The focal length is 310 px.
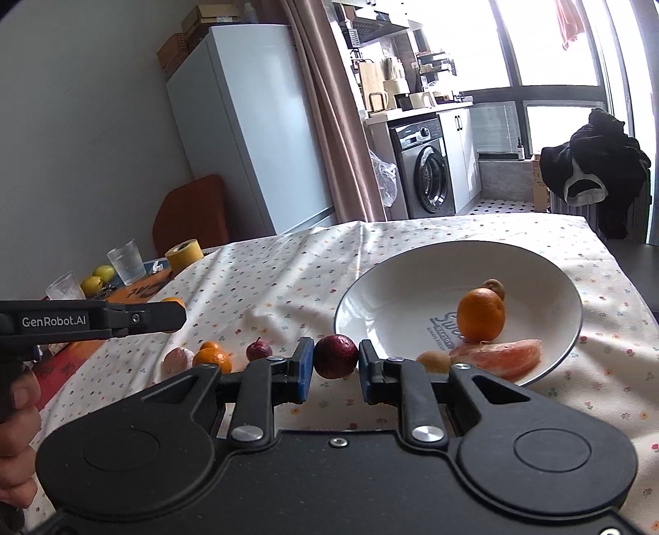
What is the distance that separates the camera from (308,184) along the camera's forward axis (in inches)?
46.84

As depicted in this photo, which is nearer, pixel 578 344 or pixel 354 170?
pixel 578 344

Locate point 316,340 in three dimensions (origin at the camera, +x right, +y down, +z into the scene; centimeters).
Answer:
(-2.2, 6.7, 29.5)

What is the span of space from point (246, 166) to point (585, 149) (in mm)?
1198

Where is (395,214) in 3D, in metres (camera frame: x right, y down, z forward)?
(0.307, -0.308, 1.627)

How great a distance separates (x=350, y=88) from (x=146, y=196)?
1.032 metres

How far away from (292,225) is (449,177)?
53.12 inches

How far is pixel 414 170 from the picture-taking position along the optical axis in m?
1.663

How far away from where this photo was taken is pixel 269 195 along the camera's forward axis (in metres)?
1.065

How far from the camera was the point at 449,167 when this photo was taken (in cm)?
198.2

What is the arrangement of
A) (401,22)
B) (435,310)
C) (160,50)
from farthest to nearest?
(401,22) → (160,50) → (435,310)

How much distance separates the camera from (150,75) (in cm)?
103.3

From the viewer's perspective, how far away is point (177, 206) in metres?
1.192

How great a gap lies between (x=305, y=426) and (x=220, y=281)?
342mm

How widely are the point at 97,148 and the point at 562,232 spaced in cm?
157.2

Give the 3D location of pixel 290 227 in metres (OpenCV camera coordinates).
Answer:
(-0.185, -0.166, 1.152)

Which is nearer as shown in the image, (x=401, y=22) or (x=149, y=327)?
(x=149, y=327)

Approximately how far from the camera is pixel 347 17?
1.261 metres

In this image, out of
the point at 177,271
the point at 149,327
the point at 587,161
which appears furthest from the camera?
the point at 587,161

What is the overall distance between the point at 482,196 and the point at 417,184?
1.159 meters

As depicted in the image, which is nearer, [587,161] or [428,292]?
[428,292]

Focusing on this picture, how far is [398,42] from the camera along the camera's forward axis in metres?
2.199

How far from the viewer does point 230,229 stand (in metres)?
1.277
